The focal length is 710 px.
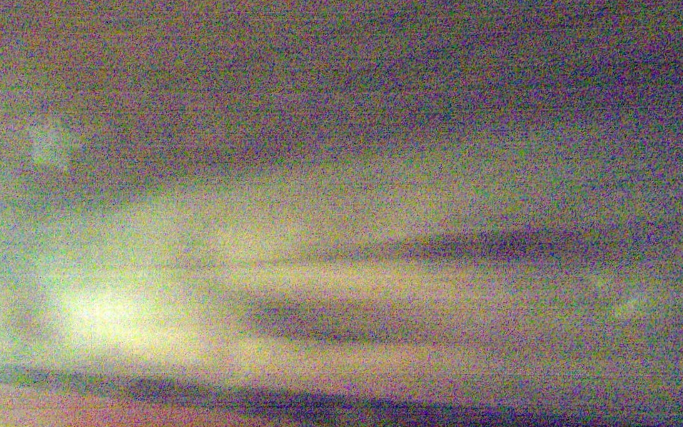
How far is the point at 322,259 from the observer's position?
3920 millimetres

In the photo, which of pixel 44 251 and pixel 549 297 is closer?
pixel 549 297

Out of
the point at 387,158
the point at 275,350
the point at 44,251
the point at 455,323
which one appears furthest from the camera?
the point at 44,251

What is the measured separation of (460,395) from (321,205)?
48.8 inches

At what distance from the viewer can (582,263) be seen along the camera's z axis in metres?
3.14

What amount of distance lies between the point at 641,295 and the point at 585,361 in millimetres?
364

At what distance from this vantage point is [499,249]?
3339mm

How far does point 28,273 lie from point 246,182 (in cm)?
4458

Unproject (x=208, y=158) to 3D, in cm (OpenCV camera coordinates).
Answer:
(-83, -33, 441)

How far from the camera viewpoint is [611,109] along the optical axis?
3.09 metres

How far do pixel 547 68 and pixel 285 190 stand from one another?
4.95 ft

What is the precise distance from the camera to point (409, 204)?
11.8 ft

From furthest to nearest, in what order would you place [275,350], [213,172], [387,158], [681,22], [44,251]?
1. [44,251]
2. [213,172]
3. [275,350]
4. [387,158]
5. [681,22]

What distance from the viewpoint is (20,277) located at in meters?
44.8

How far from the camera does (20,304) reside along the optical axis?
44815 mm

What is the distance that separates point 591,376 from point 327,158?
1689 mm

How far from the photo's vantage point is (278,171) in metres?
4.09

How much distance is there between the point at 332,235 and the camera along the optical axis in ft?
12.8

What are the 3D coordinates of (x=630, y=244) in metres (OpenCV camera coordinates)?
(1.15, 0.13, 3.03)

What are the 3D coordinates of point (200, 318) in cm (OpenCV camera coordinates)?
(-90, 65, 442)

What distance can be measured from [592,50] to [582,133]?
1.08ft

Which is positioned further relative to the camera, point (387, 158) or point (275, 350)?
point (275, 350)
